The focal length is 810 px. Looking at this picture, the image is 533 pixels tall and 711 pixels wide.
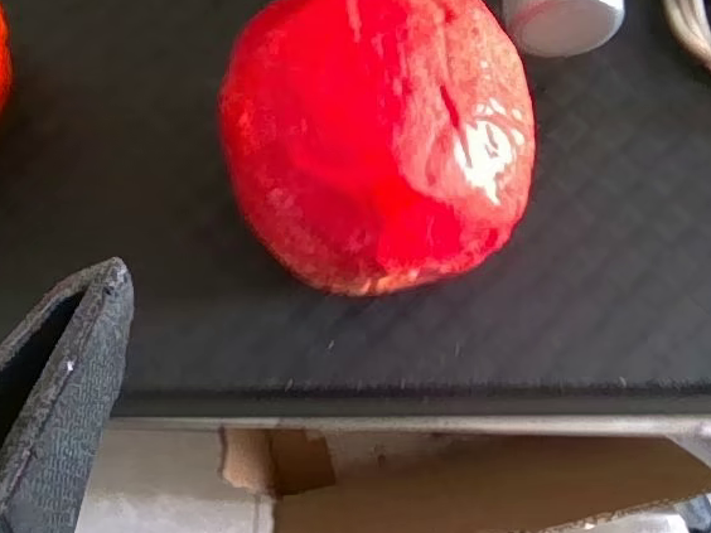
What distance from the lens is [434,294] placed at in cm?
23.8

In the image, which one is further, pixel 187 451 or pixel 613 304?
pixel 187 451

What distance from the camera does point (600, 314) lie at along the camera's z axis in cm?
23.4

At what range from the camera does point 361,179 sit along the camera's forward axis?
0.18 meters

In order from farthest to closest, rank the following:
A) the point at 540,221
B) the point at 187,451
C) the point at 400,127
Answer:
the point at 187,451
the point at 540,221
the point at 400,127

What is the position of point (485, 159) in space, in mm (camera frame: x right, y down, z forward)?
(29, -24, 182)

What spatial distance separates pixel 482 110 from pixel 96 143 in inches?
5.37

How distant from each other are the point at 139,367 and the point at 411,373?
79mm

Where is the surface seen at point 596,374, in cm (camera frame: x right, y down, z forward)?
(6.8, 3.1, 22.8)

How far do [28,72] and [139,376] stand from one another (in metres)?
0.11

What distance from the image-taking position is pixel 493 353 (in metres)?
0.23

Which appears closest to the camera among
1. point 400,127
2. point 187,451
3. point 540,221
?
point 400,127

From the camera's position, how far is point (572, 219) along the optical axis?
0.797ft

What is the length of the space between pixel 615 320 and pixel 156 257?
0.450 feet

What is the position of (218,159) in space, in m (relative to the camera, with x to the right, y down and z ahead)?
(-0.043, -0.033, 0.257)

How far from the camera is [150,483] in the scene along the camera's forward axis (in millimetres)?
1044

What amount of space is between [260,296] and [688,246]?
0.13 metres

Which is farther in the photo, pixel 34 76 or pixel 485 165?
pixel 34 76

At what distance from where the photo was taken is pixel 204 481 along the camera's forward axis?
3.414 feet

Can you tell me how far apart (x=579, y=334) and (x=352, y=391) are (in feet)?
0.22

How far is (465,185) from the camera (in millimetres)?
181

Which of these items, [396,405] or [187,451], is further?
[187,451]

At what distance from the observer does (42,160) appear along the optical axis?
26.1 cm
